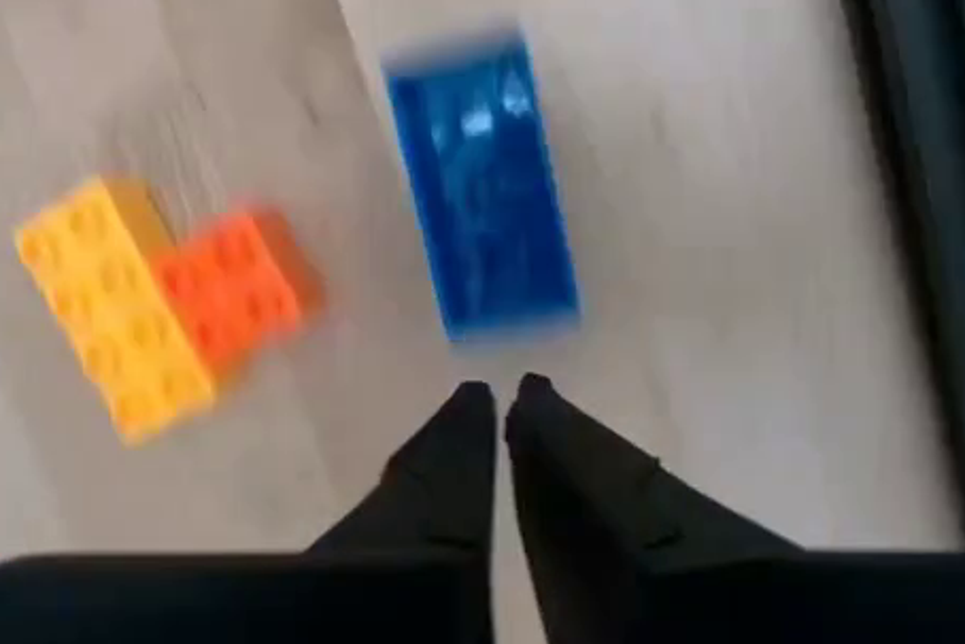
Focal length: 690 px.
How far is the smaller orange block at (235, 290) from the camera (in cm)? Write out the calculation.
Real span ≈ 3.5 cm
Endpoints: (184, 323), (300, 249)
Span in the image = √((300 - 184)² + (323 - 249)²) = 138 px
Depth = focal length × real span / span in the image = 690 × 3.5 / 138 = 17.5 cm
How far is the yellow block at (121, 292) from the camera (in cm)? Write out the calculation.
Real span ≈ 6.2 cm
Endpoints: (67, 196), (187, 409)
Span in the image = √((187 - 67)² + (409 - 196)²) = 244 px
Depth = focal length × real span / span in the image = 690 × 6.2 / 244 = 17.5 cm
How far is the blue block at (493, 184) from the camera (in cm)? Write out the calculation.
Real span ≈ 3.0 cm
Endpoints: (416, 201), (551, 173)
Span in the image = √((551 - 416)² + (201 - 173)²) = 138 px
Depth = focal length × real span / span in the image = 690 × 3.0 / 138 = 15.0 cm
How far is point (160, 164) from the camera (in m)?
0.188
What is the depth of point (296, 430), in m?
0.197
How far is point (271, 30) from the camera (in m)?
0.175
